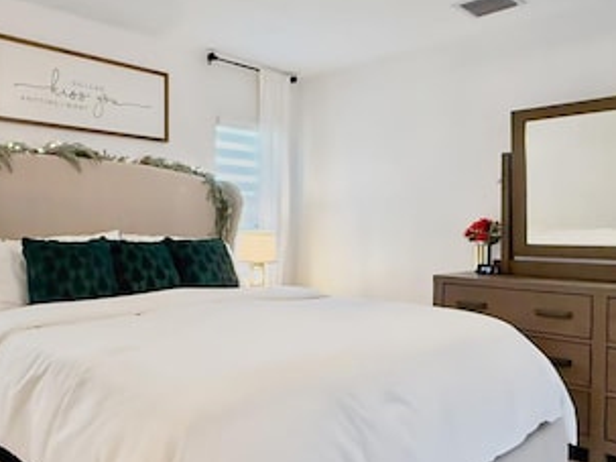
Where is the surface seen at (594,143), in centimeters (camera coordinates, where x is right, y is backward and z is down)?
(150, -352, -44)

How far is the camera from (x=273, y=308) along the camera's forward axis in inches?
96.1

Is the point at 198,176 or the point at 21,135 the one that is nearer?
the point at 21,135

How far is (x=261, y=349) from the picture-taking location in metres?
1.66

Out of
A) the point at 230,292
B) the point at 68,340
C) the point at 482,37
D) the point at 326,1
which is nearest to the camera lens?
the point at 68,340

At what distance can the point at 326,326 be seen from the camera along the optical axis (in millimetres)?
2063

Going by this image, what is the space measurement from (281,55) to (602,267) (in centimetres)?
240

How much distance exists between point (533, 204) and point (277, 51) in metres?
1.90

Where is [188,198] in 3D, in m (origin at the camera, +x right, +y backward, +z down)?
(-0.77, -3.70, -0.20)

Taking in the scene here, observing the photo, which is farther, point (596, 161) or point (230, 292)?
point (596, 161)

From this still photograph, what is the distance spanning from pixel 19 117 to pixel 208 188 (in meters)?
1.22

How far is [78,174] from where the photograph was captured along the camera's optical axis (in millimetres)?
3147

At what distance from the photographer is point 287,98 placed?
4696 millimetres

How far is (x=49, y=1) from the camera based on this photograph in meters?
3.16

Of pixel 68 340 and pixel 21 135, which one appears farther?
pixel 21 135

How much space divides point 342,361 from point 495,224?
8.11 ft

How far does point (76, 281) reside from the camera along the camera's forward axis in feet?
8.29

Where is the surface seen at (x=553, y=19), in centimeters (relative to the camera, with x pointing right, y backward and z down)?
(134, -372, -116)

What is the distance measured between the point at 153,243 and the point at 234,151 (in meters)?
1.51

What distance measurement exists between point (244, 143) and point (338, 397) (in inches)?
127

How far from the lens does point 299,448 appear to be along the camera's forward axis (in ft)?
4.07

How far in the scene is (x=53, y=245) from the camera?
102 inches

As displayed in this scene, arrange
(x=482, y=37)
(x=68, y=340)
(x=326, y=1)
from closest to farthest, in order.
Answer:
(x=68, y=340) → (x=326, y=1) → (x=482, y=37)
